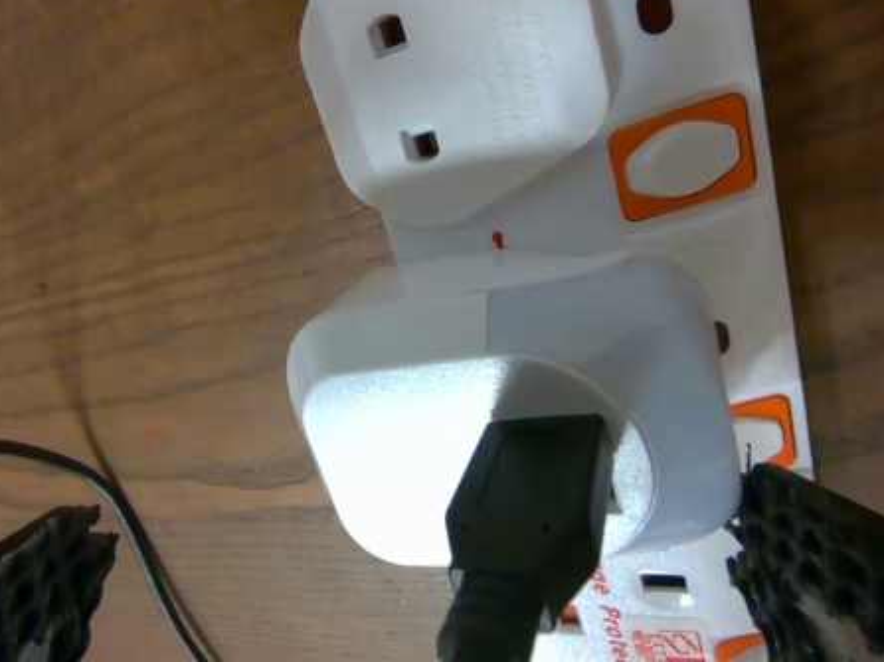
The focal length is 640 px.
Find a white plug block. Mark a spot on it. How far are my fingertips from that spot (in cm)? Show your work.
Where the fingertips would meet: pixel (390, 538), depth ≈ 9.5 cm
White plug block: pixel (451, 58), depth ≈ 10.3 cm
Forward = object depth - fingertip depth = 10.3 - 9.5 = 0.8 cm
Right of the fingertips ≈ 1.0 cm
Down from the fingertips ≈ -7.4 cm
Straight-line distance = sqrt(forward^2 + right^2 + down^2) = sqrt(0.8^2 + 1.0^2 + (-7.4)^2) = 7.5 cm
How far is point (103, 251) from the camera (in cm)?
18.7
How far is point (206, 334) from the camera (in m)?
0.186
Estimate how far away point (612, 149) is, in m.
0.101
